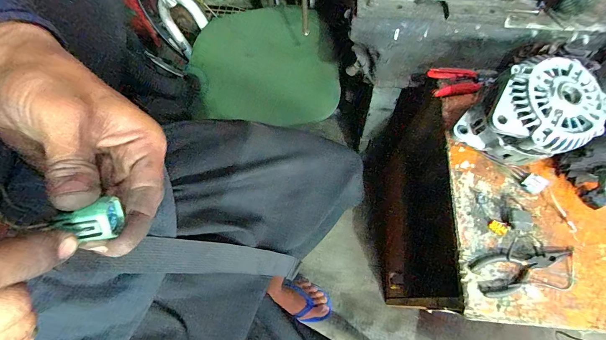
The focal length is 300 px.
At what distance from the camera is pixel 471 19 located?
52.9cm

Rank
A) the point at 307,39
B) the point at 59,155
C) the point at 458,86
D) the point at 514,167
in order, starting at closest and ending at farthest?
the point at 59,155, the point at 514,167, the point at 458,86, the point at 307,39

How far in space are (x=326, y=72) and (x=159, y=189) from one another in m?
0.67

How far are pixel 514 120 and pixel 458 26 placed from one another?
9.25 inches

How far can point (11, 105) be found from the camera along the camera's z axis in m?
0.17

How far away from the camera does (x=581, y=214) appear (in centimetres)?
46.7

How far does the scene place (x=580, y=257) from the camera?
442 mm

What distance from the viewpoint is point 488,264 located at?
17.18 inches

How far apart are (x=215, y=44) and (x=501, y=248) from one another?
852 millimetres

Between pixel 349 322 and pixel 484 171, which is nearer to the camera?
pixel 484 171

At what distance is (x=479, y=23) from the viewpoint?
0.53 m

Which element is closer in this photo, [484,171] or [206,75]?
[484,171]

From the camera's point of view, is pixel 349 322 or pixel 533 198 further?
pixel 349 322

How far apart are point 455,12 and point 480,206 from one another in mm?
339

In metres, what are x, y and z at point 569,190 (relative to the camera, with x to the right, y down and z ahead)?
(0.429, 0.033, 0.485)

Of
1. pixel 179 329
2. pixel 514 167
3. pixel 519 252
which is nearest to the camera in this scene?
pixel 179 329

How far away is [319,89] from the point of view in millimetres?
796

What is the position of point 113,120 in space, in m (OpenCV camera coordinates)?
(-0.125, -0.032, 0.199)

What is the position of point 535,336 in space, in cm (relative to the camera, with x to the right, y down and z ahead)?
(65.1, 46.6, 84.6)

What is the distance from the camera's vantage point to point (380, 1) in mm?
537

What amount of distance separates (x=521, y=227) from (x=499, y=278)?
0.08 metres

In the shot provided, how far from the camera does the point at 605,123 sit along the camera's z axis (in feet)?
1.36

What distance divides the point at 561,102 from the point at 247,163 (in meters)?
0.42
